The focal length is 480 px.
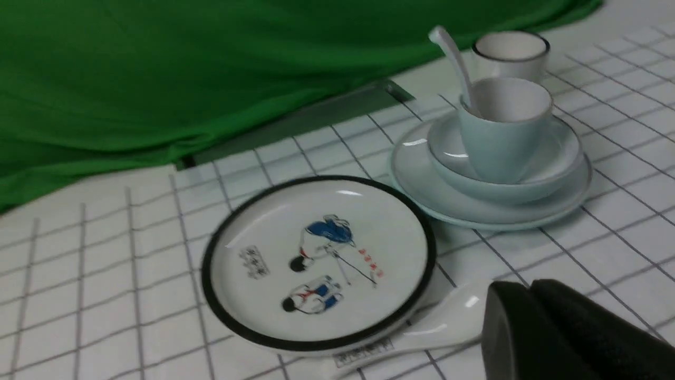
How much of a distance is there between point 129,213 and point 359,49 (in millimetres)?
331

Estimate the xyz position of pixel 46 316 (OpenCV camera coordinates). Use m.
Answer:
(-0.236, 0.097, 0.386)

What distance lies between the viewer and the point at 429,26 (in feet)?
2.033

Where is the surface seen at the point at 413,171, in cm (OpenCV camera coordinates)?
(7.2, -2.3, 45.7)

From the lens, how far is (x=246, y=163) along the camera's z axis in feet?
1.687

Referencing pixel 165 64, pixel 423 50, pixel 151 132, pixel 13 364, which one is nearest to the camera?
pixel 13 364

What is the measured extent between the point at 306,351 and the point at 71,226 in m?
0.296

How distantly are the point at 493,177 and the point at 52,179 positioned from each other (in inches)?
18.13

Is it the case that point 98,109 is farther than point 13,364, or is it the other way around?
point 98,109

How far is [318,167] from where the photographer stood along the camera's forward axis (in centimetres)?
49.7

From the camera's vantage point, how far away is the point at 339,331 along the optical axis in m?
0.336

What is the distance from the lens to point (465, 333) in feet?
1.048

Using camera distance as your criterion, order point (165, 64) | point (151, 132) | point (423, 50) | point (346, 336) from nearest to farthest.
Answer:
1. point (346, 336)
2. point (165, 64)
3. point (151, 132)
4. point (423, 50)

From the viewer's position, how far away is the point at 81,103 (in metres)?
0.491

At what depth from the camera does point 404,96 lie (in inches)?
22.86

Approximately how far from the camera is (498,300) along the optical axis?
10.7cm

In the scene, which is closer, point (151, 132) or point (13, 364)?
point (13, 364)

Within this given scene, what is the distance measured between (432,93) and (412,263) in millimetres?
280

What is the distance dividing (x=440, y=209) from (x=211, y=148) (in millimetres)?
279

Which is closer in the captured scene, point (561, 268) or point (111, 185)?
point (561, 268)

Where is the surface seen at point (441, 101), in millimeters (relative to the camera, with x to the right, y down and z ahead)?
(121, -112, 564)

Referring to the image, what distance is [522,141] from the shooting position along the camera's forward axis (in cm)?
38.4

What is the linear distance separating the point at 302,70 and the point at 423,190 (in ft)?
0.776
